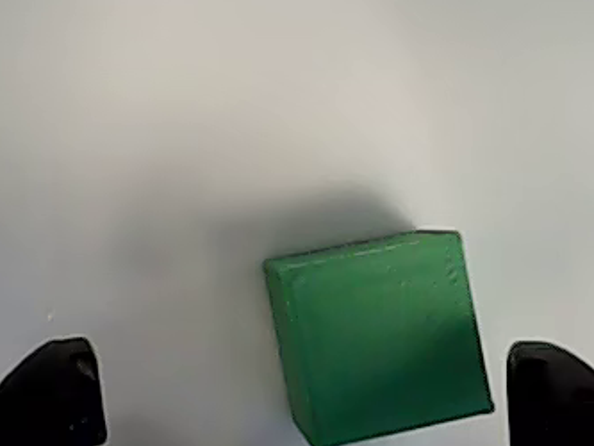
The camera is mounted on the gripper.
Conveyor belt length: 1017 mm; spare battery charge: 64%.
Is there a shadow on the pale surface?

Yes, there is.

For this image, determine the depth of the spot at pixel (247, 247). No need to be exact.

about 5 inches

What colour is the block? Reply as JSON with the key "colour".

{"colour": "green"}

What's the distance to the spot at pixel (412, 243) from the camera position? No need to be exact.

about 4 inches

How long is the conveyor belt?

1017 mm

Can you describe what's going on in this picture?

A green block sits on a plain, pale surface, with a soft shadow beside it. Two dark gripper fingers reach in at the lower left and lower right, with the block between them.

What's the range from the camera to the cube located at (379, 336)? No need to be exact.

about 4 inches

